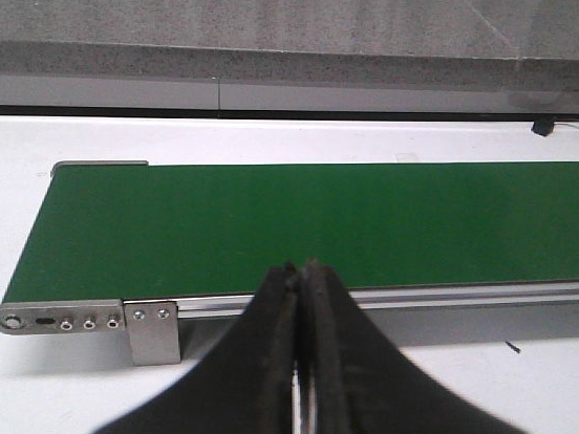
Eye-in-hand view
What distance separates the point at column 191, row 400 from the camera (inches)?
2.7in

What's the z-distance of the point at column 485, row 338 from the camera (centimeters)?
42.8cm

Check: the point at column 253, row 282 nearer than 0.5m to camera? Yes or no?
Yes

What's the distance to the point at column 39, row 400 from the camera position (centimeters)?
36.5cm

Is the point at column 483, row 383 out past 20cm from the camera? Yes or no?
Yes

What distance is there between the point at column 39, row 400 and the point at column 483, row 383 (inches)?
12.5in

